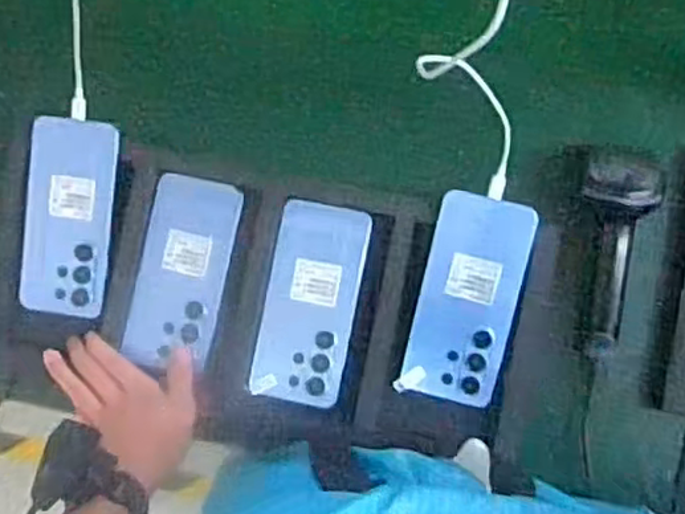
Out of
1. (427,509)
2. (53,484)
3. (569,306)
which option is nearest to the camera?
(427,509)

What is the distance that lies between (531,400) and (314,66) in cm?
32.7

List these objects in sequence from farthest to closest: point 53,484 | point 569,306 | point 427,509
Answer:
point 569,306 → point 53,484 → point 427,509

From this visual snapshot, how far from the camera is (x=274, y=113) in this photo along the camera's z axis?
0.70m

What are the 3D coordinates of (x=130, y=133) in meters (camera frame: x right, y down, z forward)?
(-0.180, -0.105, 0.719)

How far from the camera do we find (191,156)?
2.362ft

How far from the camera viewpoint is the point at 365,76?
27.02 inches

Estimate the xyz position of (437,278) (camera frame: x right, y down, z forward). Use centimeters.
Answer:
(7.9, 1.8, 68.5)

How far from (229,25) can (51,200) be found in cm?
21.7

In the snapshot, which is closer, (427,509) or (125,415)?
(427,509)

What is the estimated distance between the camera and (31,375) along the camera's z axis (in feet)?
2.49

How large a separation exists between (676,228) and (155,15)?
0.45 meters

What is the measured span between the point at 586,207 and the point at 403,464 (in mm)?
247

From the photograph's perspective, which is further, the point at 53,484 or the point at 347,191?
the point at 347,191

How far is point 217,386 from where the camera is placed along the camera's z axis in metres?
0.72

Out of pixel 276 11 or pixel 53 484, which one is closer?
pixel 53 484

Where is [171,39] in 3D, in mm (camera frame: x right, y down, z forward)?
(-139, -178, 688)

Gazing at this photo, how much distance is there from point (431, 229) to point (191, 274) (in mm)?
210

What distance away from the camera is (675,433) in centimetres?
63.4

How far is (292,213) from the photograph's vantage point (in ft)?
2.35

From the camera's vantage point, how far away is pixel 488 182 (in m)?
0.67

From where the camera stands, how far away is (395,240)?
27.57 inches

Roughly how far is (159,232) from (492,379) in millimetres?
310
